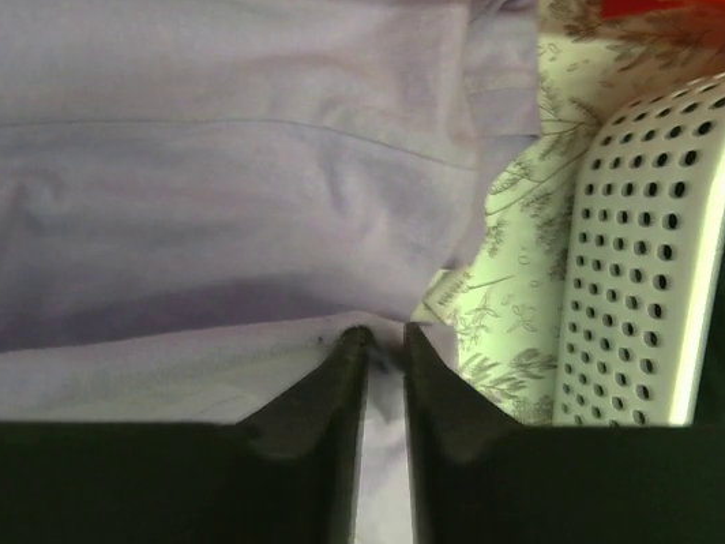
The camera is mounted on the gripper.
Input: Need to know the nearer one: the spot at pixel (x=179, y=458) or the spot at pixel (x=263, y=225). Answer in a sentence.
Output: The spot at pixel (x=179, y=458) sits closer.
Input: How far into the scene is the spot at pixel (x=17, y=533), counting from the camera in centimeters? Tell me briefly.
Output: Estimated at 3.1cm.
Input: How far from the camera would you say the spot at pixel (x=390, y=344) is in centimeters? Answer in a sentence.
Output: I'd say 16.0cm.
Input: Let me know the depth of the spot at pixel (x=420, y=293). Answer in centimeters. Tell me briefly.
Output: 22.1cm, roughly.
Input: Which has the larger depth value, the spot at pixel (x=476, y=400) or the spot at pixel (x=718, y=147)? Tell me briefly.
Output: Farther: the spot at pixel (x=718, y=147)
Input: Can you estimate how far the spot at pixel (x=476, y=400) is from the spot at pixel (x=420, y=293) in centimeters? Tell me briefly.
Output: Close to 13.1cm.
